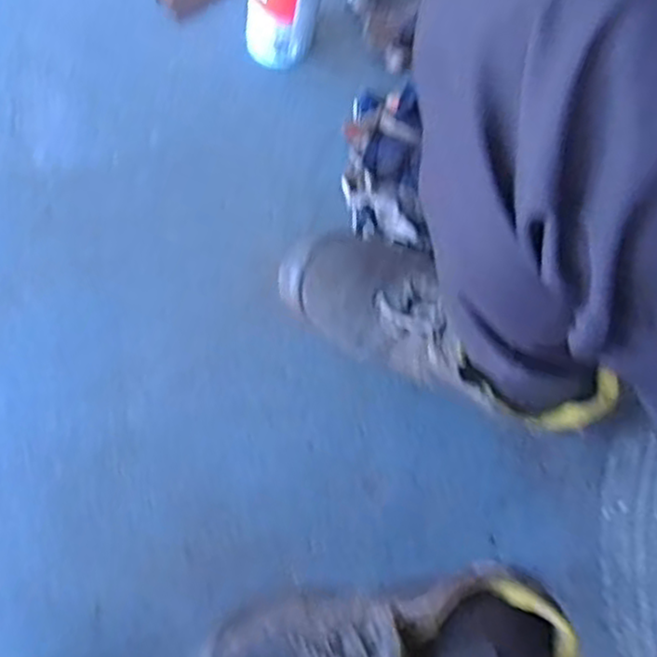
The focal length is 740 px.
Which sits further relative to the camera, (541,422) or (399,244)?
(399,244)

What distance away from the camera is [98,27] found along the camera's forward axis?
0.693 meters

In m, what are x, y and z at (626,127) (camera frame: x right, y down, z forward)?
(0.098, -0.068, 0.244)

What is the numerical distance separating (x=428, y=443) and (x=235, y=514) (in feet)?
0.602

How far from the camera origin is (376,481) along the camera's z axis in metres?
0.690

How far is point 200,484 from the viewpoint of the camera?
0.665 metres

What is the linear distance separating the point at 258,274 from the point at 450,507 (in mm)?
271

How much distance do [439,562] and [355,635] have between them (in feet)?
0.402

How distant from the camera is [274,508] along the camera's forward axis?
26.35 inches

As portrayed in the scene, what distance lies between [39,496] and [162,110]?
370 mm

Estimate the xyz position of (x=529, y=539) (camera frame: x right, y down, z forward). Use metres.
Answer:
(0.174, 0.179, 0.703)

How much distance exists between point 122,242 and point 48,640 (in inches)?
13.29

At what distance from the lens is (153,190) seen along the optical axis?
68.3 centimetres

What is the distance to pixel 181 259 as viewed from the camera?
677 mm

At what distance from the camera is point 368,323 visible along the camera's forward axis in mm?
637

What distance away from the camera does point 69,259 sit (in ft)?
2.172

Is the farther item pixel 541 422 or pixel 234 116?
pixel 234 116

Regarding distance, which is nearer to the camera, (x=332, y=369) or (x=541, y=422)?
(x=541, y=422)

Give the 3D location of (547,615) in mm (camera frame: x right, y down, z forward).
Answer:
(157, 202, 589)

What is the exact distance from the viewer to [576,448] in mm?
699

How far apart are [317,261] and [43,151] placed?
0.289m
